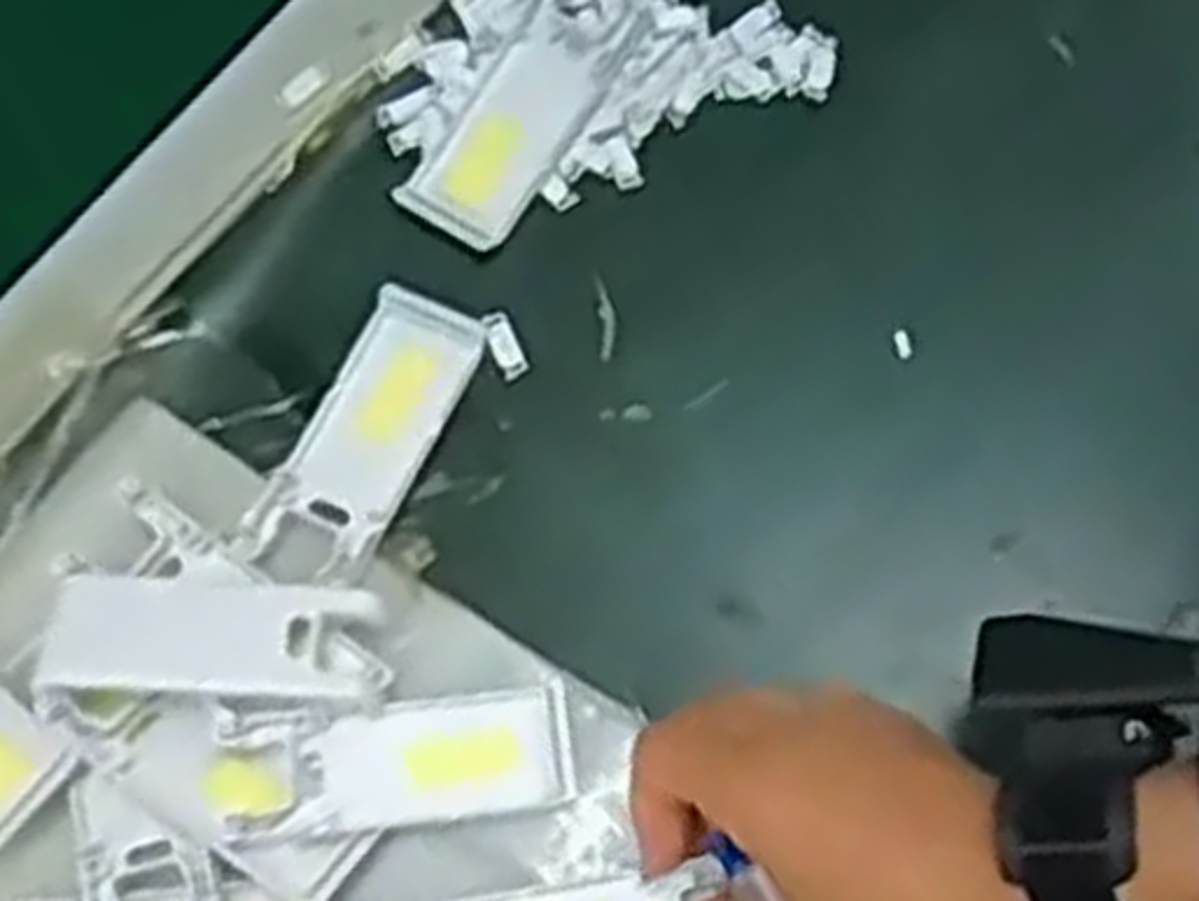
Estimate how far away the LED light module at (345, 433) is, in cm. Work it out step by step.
Opposite edges: (420, 294), (259, 563)
Actual span ~ 10.3 cm
Span in pixels = sqrt((420 - 259)**2 + (563 - 294)**2) = 313 px
Focal length ~ 1770 px
Depth = focal length * actual span / span in pixels = 1770 * 10.3 / 313 = 58.2 cm
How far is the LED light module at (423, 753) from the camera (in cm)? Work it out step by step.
Opposite edges: (225, 815), (575, 770)
Actual span ~ 10.8 cm
Span in pixels = sqrt((575 - 225)**2 + (815 - 770)**2) = 353 px
Depth = focal length * actual span / span in pixels = 1770 * 10.8 / 353 = 54.2 cm
